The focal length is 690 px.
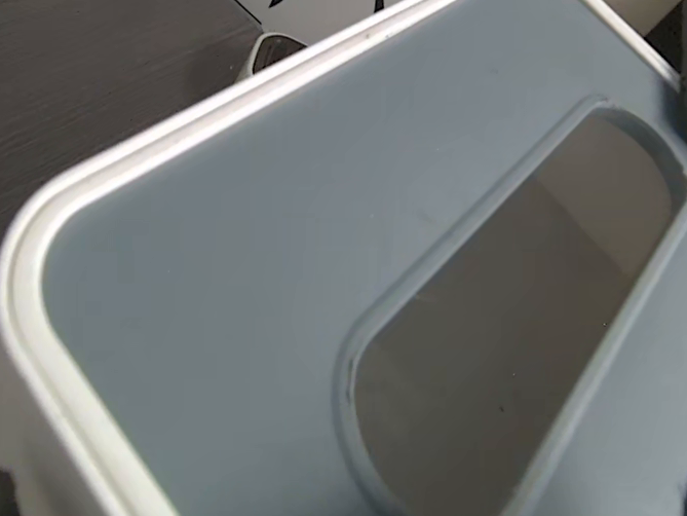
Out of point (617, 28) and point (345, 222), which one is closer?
point (345, 222)

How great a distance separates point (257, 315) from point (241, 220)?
0.052 feet

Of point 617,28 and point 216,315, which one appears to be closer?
point 216,315

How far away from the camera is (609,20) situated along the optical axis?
210 millimetres

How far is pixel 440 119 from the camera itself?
0.16m

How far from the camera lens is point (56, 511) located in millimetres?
110

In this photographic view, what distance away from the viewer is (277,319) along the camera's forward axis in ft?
0.41

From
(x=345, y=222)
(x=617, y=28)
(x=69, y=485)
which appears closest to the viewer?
(x=69, y=485)

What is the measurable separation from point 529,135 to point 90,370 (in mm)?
116

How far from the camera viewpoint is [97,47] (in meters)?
0.69

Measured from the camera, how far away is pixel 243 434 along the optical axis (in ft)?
0.38

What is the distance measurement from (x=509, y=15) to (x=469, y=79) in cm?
3.1

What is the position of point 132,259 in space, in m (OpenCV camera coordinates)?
(-0.034, -0.001, 0.114)

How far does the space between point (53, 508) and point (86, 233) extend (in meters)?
0.04

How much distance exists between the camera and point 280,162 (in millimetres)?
133

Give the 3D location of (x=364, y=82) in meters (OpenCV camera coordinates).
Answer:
(0.005, -0.037, 0.150)

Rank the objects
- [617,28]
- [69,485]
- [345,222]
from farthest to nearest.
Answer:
[617,28] > [345,222] > [69,485]

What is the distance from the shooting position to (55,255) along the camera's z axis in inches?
4.30

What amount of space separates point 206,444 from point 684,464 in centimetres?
10.4

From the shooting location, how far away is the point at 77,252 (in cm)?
11.1

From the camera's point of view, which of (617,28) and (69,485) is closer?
(69,485)

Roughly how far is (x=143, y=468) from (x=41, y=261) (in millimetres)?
33

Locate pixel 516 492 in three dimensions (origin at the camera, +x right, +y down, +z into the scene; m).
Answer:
(0.032, 0.039, 0.138)
